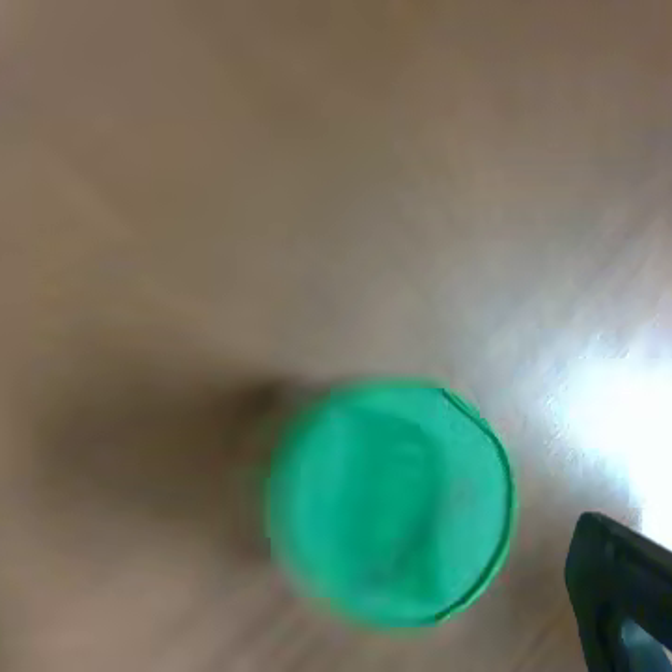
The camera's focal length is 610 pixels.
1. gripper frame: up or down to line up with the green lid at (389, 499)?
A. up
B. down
B
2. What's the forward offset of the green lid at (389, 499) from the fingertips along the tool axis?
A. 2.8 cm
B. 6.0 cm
B
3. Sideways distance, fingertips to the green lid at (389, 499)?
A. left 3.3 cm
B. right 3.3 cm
B
